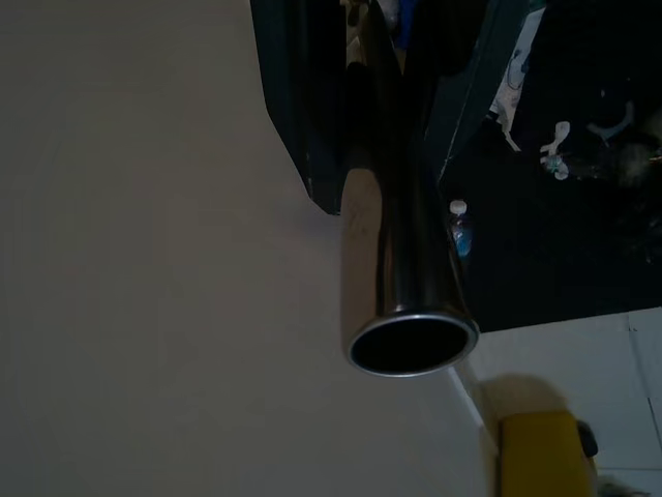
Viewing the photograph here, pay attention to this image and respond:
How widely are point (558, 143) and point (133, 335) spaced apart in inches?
21.46

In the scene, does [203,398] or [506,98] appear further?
[506,98]

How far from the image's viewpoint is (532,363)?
0.813 m

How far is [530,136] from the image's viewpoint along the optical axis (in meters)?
0.540

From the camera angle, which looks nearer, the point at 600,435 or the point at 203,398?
the point at 203,398

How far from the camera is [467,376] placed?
83.0cm

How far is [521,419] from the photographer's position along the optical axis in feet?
2.902

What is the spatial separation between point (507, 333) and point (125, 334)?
707mm

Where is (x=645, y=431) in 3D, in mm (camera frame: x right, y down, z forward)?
(640, 360, 819)

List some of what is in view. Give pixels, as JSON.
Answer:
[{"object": "broom pole", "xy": [398, 207]}]

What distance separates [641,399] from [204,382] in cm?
85.8

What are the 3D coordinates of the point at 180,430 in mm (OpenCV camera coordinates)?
(-114, 132, 303)

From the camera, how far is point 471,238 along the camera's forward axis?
0.661m

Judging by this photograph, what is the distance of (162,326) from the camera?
1.046 ft

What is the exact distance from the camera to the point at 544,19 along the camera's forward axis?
460 millimetres

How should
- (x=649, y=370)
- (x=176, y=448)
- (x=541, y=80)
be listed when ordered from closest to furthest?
(x=176, y=448)
(x=541, y=80)
(x=649, y=370)

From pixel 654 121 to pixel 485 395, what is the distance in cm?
61.7

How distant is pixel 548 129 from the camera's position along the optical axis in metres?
0.529
